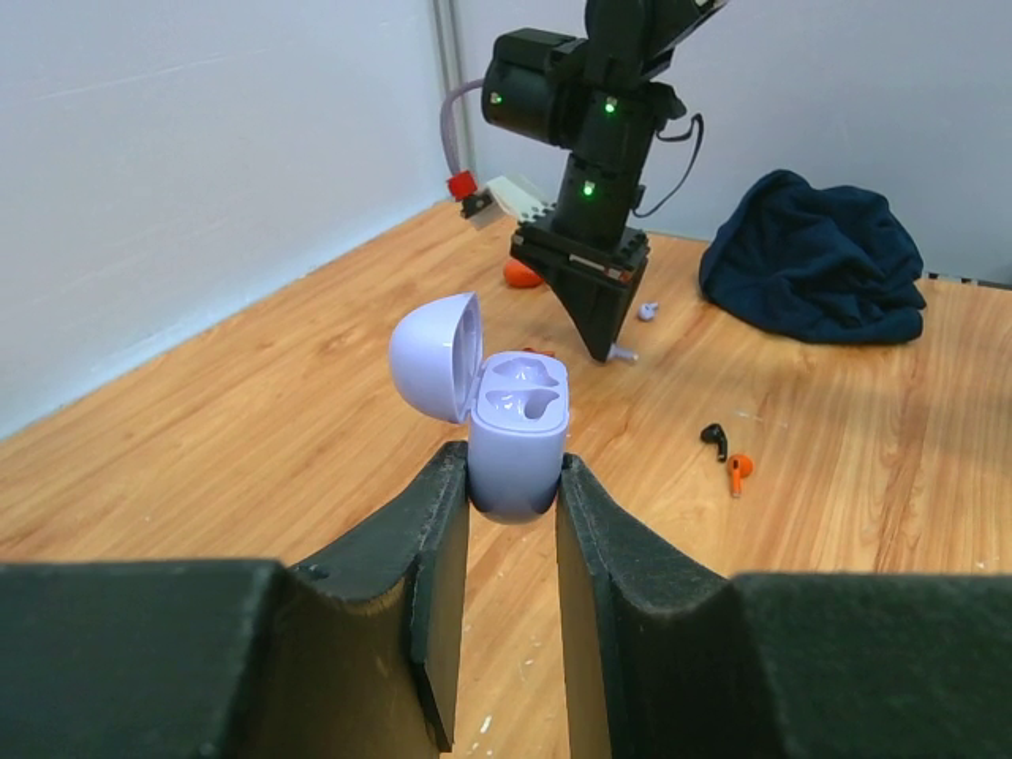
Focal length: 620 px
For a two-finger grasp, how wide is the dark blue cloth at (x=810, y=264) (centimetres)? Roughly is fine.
18 centimetres.
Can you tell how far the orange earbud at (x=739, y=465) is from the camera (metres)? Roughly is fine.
0.41 metres.
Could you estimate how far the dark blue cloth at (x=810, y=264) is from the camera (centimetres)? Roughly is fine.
53 centimetres.
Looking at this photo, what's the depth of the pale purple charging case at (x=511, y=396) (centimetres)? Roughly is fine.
13 centimetres.
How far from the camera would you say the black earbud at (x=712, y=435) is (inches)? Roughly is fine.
17 inches.
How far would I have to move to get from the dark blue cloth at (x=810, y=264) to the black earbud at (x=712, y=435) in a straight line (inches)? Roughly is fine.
8 inches.
